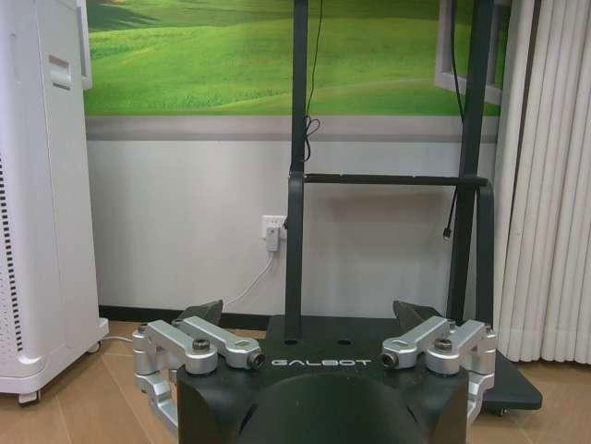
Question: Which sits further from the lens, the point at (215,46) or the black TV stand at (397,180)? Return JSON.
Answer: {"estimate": "point at (215,46)"}

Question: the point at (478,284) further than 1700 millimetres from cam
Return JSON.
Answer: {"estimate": false}

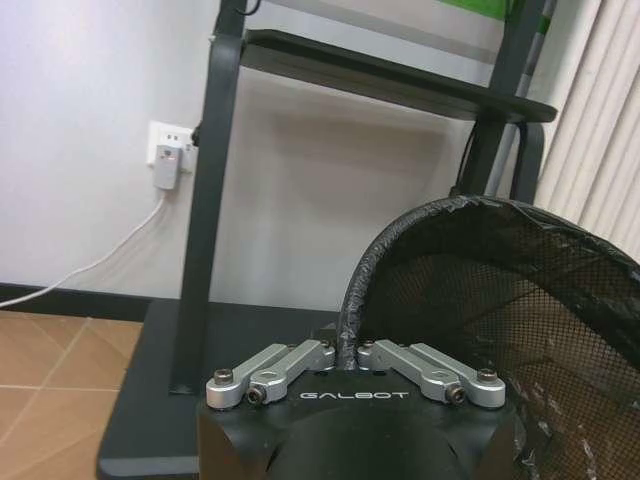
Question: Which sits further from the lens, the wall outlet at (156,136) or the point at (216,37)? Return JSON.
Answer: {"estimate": "wall outlet at (156,136)"}

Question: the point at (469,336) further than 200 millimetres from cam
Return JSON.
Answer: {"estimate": true}

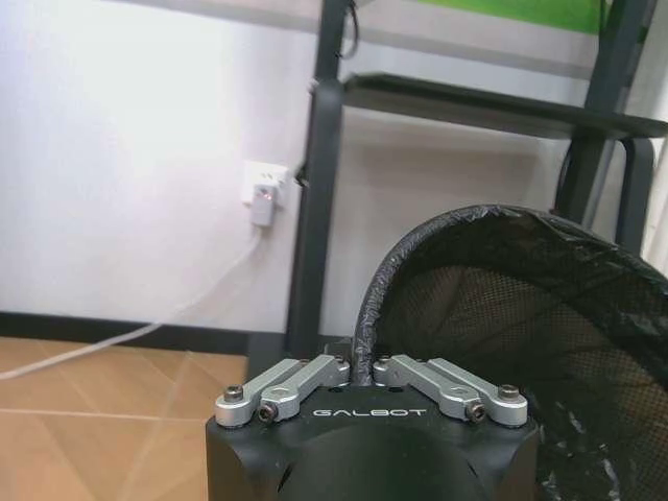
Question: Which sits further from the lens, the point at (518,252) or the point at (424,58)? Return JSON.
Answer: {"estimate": "point at (424,58)"}

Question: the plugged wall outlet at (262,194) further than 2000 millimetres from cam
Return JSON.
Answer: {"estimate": false}

